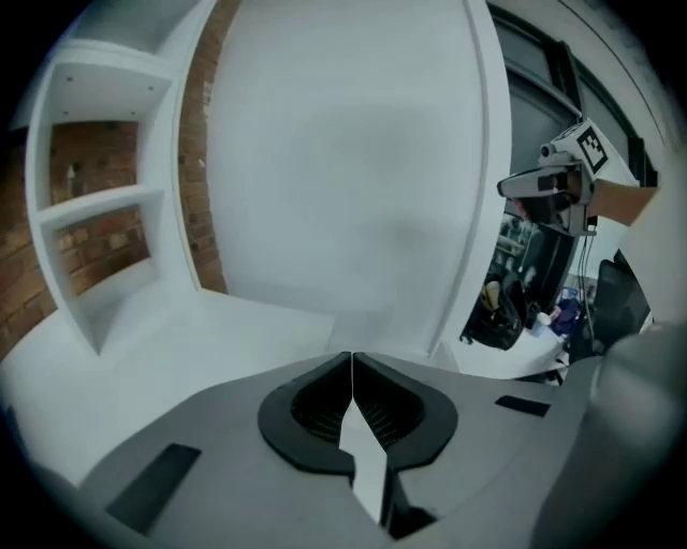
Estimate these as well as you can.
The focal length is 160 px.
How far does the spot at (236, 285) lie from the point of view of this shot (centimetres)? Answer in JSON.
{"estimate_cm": 74.0}
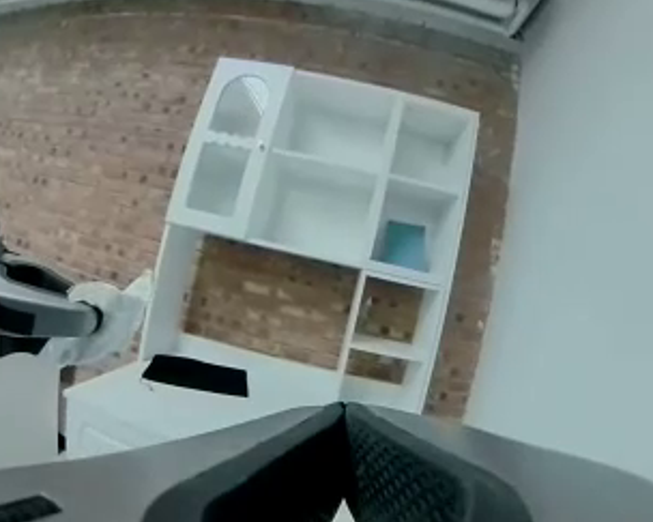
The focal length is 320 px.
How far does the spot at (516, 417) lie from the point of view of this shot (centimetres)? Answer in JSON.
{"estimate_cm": 94.5}
